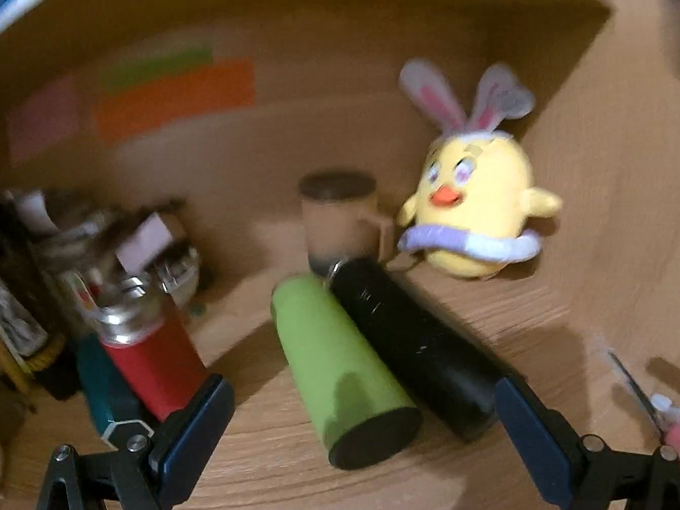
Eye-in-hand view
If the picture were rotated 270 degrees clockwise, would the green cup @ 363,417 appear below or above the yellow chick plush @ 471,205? Below
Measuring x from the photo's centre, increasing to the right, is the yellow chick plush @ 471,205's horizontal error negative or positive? Positive
